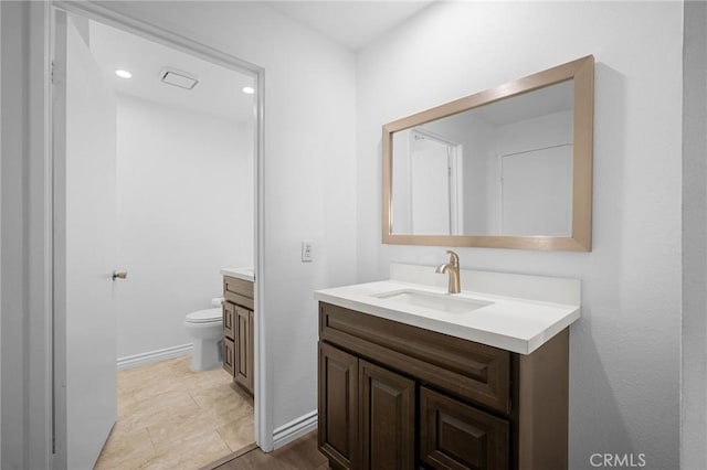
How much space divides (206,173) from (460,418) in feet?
10.2

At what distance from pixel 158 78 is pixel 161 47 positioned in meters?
0.50

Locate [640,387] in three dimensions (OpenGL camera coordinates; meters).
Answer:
(0.97, -0.52, -1.06)

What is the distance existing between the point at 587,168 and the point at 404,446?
3.99 ft

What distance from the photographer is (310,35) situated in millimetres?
1867

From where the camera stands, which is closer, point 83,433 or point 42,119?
point 42,119

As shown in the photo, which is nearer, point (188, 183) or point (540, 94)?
point (540, 94)

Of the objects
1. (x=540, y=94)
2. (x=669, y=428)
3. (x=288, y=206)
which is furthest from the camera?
(x=288, y=206)

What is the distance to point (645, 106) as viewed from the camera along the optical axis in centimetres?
106

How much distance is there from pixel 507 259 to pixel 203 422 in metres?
1.97

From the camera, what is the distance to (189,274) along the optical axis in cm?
308

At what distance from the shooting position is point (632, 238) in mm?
1084

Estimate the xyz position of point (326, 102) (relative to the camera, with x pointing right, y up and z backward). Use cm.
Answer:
(-17, 83, -196)

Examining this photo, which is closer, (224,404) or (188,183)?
(224,404)

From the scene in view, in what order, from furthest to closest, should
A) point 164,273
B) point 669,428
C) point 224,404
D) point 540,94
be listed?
point 164,273 > point 224,404 > point 540,94 > point 669,428

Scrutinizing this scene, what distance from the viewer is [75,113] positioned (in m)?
1.29

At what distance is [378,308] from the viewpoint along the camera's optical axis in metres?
1.20

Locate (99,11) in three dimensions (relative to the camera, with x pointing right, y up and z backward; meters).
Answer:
(-0.98, 0.86, -1.21)

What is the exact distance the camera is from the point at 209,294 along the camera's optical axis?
3.19 m

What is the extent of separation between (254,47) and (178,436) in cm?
216

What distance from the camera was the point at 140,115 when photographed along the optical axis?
9.23ft

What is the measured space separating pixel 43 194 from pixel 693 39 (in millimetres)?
1652

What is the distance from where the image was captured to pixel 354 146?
2.12m
